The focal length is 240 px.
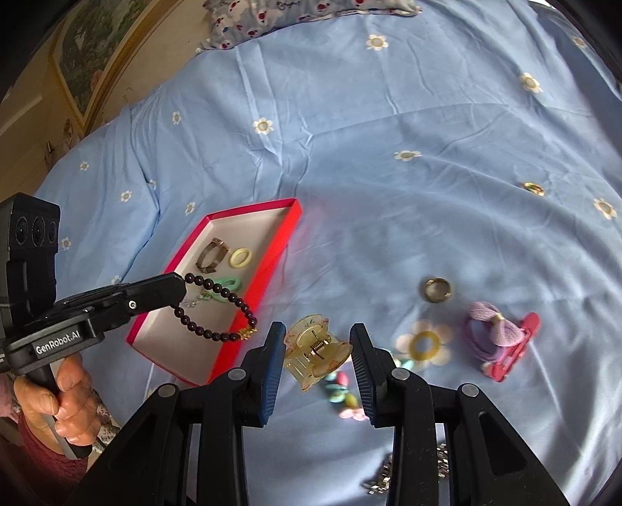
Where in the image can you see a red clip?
(517,346)

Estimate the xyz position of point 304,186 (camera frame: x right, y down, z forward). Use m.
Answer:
(-0.019, -0.137, 0.392)

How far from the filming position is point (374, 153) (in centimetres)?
38.1

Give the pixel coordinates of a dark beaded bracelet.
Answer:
[218, 311]

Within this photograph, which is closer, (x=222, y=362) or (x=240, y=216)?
(x=222, y=362)

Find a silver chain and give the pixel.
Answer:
[441,465]

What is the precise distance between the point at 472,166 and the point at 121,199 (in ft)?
3.34

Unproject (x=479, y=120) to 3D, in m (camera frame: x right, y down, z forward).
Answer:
(0.285, -0.256, 0.285)

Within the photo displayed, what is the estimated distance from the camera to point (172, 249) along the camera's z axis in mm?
511

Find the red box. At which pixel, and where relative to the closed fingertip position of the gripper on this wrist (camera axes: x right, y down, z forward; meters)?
[268, 273], offset (-0.058, -0.029, 0.154)

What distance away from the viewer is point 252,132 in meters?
0.47

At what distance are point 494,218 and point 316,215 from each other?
0.24m

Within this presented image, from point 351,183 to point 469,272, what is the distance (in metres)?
0.22

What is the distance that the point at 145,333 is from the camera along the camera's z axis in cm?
30.4

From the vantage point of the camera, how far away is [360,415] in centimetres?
14.0

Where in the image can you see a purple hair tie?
[492, 331]

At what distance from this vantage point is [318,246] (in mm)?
298

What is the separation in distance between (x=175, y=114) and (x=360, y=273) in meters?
0.71

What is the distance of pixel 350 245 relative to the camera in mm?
274

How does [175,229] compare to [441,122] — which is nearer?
[441,122]

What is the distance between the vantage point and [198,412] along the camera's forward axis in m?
0.06

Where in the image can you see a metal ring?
(437, 290)

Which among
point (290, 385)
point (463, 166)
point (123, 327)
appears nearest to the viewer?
point (290, 385)
